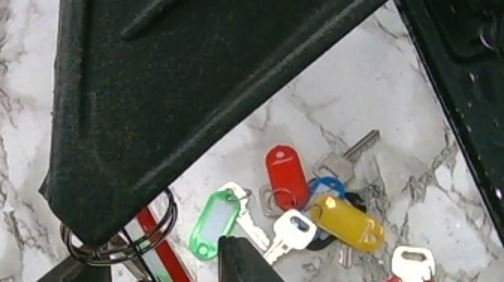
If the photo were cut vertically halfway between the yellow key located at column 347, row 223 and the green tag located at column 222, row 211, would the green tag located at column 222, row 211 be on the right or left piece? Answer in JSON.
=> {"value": "left"}
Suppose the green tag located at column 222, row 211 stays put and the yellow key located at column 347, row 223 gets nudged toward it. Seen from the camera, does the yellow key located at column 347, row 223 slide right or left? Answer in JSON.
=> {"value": "left"}
